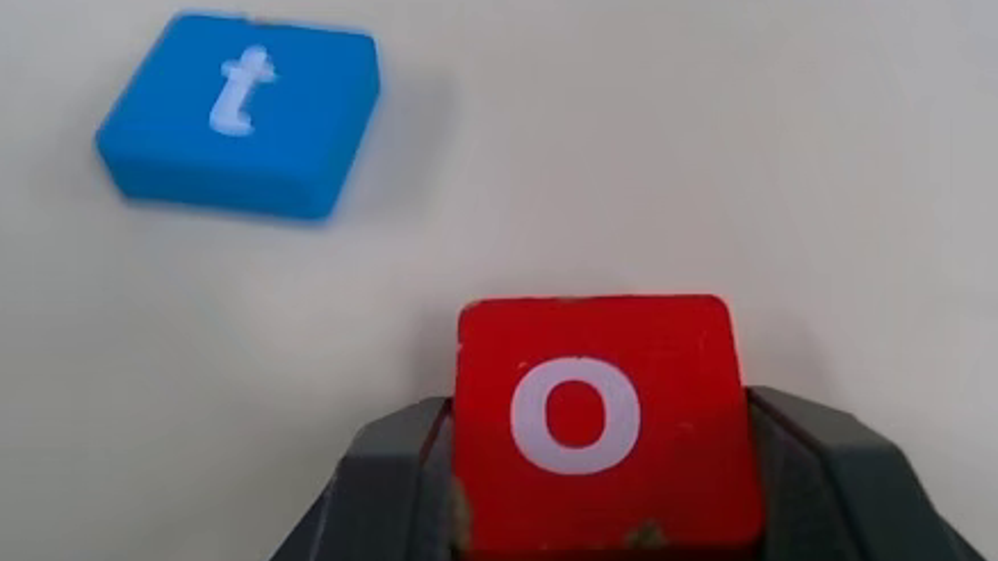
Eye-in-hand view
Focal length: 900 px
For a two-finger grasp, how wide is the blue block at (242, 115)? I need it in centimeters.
It's about 3.2 cm across.
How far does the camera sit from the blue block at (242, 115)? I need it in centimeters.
Its depth is about 11.8 cm.
